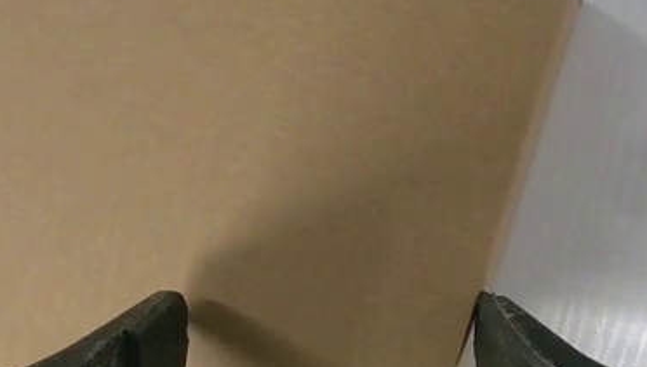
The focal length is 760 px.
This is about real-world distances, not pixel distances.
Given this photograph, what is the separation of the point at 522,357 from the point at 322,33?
7.1 centimetres

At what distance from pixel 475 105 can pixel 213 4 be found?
0.177 ft

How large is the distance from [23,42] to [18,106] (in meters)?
0.014

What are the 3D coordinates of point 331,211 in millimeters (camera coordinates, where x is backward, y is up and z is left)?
(-148, -6, -2)

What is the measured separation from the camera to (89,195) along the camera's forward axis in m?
0.163

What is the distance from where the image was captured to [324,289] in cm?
15.1

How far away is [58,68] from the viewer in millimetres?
160

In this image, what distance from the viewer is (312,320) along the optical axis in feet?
0.501

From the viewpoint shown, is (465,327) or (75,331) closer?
(465,327)

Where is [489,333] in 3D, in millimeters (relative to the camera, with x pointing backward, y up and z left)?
(-127, -26, -28)

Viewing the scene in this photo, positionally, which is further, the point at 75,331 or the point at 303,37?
the point at 75,331

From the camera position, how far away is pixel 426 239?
0.144 metres

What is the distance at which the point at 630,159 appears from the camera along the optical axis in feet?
0.593

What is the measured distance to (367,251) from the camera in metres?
0.147

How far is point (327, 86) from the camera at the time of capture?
0.144 meters

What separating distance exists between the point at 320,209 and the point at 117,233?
0.150ft

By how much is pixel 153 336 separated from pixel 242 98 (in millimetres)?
49

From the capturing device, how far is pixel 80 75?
0.158 m

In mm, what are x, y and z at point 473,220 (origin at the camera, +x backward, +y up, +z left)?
(-141, -7, -28)
